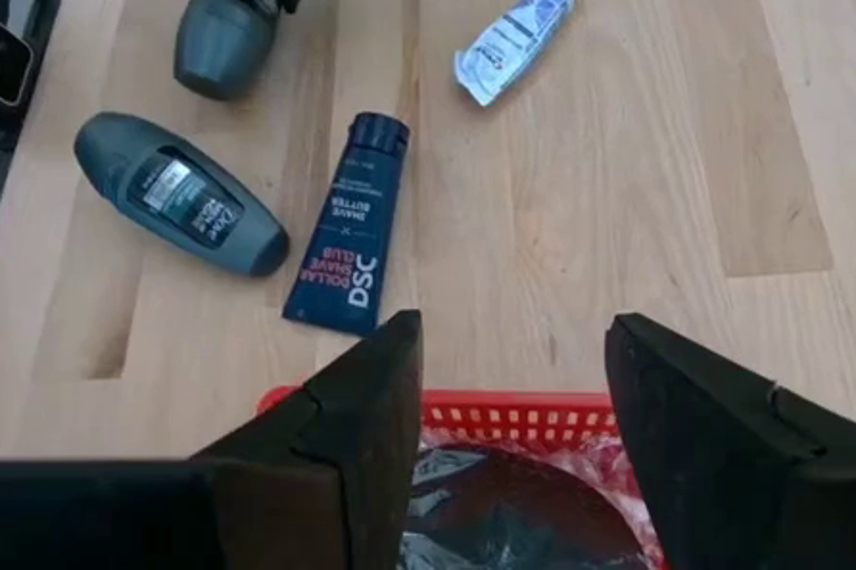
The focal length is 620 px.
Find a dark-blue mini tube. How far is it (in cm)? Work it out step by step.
Pixel: (346, 244)
Endpoints: (326, 327), (395, 120)
Span in pixels = √((395 - 326)² + (327 - 120)²) = 218 px
True span ≈ 10.3 cm
Depth = focal length · true span / span in pixels = 620 · 10.3 / 218 = 29.3 cm
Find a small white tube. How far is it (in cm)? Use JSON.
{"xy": [521, 27], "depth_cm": 32.4}
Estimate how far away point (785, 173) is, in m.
0.295
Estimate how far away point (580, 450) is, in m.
0.226
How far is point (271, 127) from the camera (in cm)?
33.7
